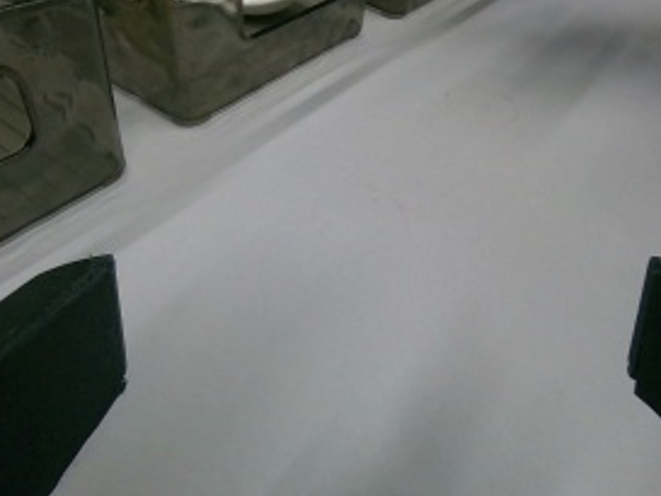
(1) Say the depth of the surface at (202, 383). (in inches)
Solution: 6.3 inches
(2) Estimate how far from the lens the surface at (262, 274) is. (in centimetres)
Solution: 19.2 centimetres
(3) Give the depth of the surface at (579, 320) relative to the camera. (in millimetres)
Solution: 194 millimetres
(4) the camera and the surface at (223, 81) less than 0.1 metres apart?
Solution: no
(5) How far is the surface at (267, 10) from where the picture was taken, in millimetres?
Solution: 253 millimetres
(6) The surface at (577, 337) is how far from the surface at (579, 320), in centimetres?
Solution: 0.8 centimetres
